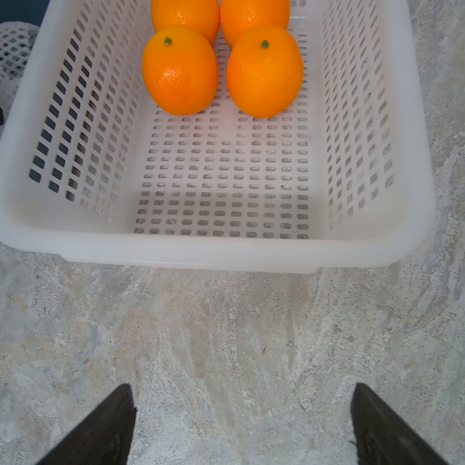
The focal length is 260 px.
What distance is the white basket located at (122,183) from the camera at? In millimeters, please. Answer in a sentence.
The white basket located at (122,183) has a depth from the camera of 261mm.
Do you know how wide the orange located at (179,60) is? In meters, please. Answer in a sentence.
The breadth of the orange located at (179,60) is about 0.072m.
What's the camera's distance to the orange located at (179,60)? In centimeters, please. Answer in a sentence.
The distance between the lens and the orange located at (179,60) is 24.1cm.
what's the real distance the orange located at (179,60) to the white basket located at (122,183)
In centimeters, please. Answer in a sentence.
Between the orange located at (179,60) and the white basket located at (122,183), the distance is 12.0cm.
